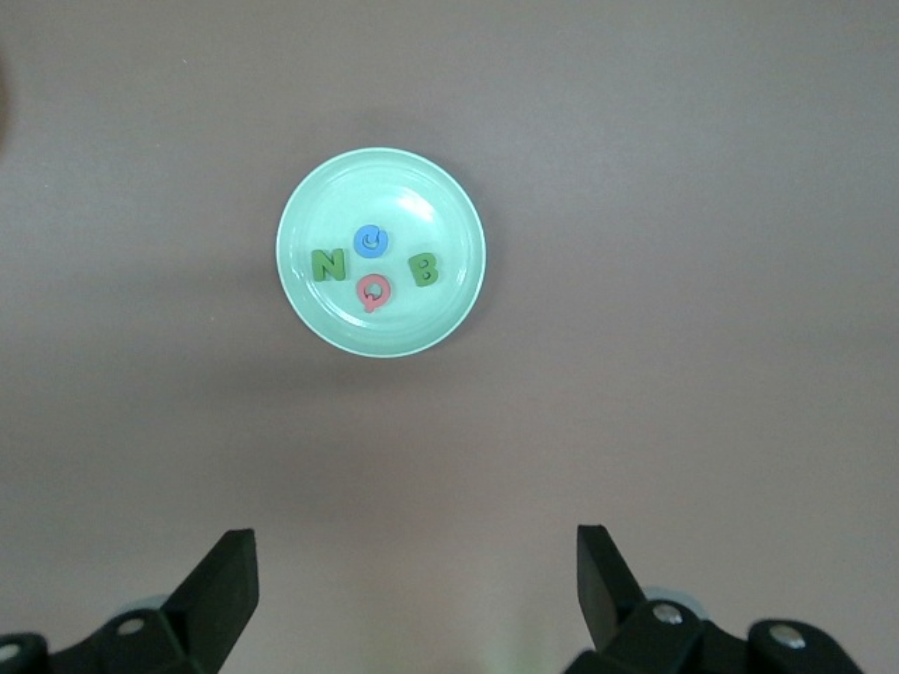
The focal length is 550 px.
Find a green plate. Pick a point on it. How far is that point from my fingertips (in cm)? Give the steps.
Where the fingertips would meet: at (416, 537), depth ≈ 16.4 cm
Green plate: at (379, 249), depth ≈ 53.2 cm
Forward = object depth − fingertip depth = 53.2 − 16.4 = 36.8 cm
Right of the fingertips ≈ -6.0 cm
Down from the fingertips ≈ -14.8 cm
Straight-line distance = √(forward² + right² + down²) = √(36.8² + (-6.0)² + (-14.8)²) = 40.1 cm
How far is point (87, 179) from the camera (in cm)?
52.4
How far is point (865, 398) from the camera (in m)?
0.574
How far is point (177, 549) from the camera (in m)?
0.619
